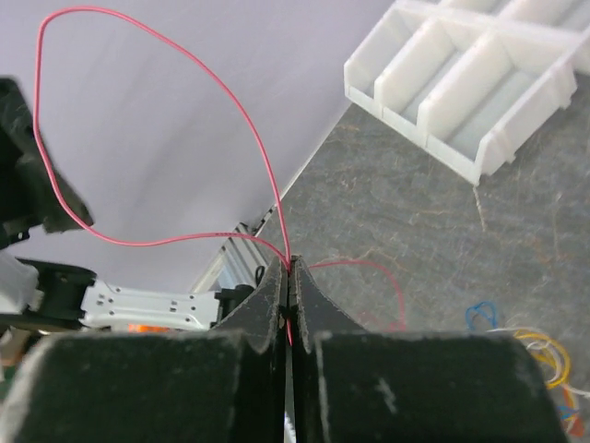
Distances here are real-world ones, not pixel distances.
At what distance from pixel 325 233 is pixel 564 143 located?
377mm

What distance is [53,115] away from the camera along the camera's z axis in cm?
60.5

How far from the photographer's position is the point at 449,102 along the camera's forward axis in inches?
20.36

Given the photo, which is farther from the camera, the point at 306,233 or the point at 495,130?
the point at 306,233

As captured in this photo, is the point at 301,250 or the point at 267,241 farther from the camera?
the point at 267,241

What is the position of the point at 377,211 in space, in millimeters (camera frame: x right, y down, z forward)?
(141, -17, 605)

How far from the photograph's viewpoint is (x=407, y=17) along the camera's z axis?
644 millimetres

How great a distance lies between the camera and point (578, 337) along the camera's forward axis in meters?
0.366

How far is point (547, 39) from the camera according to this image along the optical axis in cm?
42.5

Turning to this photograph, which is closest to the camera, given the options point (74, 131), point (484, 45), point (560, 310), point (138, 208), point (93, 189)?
point (560, 310)

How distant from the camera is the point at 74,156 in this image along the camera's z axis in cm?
65.2

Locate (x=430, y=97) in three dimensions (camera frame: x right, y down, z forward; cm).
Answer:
(19.6, -17.8, 51.2)

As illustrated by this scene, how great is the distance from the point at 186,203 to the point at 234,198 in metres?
0.110

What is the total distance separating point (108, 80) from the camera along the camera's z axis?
0.613 metres

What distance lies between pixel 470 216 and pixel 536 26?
0.246 metres

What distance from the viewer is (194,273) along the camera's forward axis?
90.4 centimetres

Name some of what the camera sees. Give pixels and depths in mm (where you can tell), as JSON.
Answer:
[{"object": "thin red cable", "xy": [279, 208]}, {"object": "white compartment tray", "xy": [461, 92], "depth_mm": 514}]

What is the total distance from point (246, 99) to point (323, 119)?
19.2 cm
